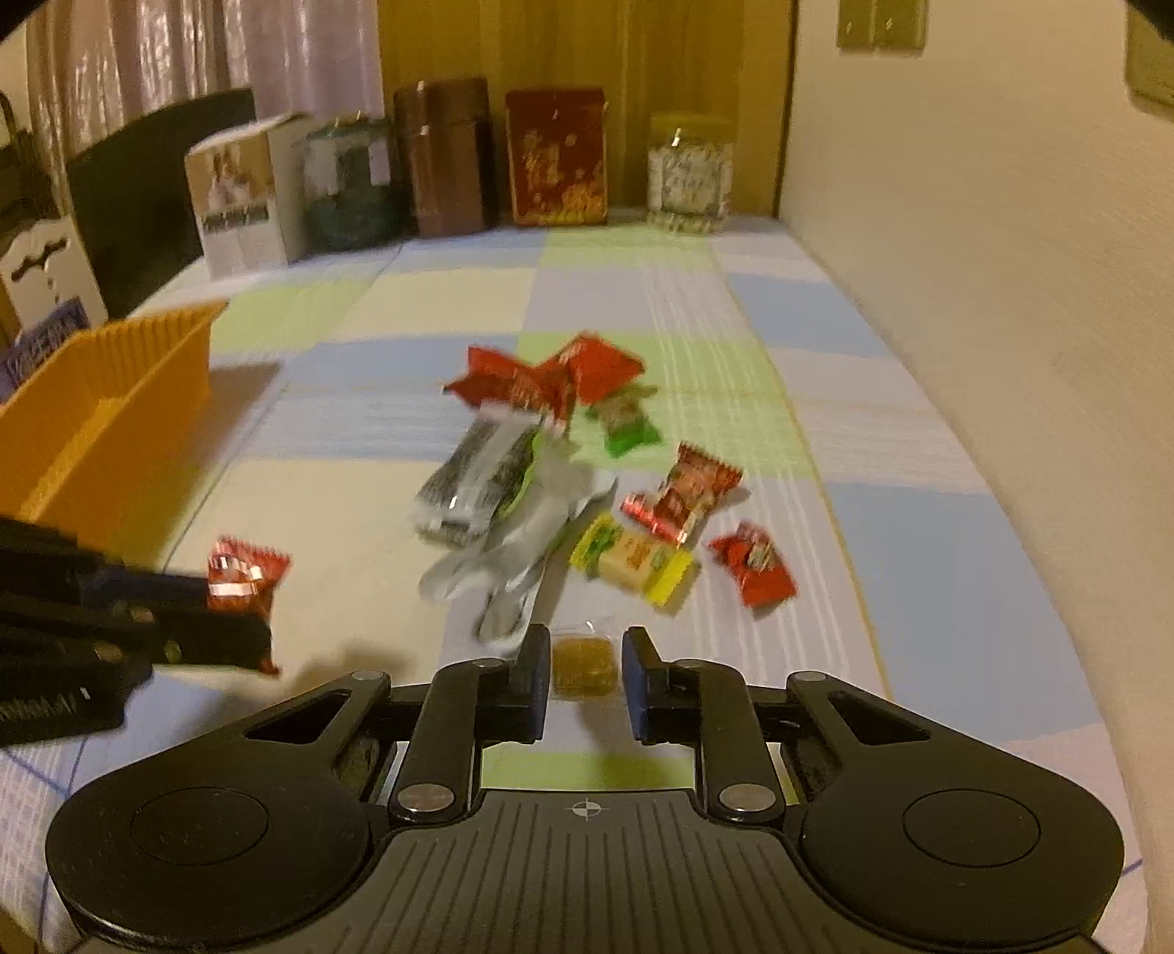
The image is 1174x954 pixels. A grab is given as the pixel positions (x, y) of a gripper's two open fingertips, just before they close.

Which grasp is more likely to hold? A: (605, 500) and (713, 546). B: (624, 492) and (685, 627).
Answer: B

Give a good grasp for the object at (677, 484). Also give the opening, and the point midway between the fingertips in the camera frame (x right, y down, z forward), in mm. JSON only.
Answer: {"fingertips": [[621, 482], [708, 627]], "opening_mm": 89, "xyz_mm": [34, 17, 238]}

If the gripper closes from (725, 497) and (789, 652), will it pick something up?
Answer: No

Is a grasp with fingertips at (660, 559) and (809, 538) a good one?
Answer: No

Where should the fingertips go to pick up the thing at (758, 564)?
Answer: [[712, 588], [790, 559]]

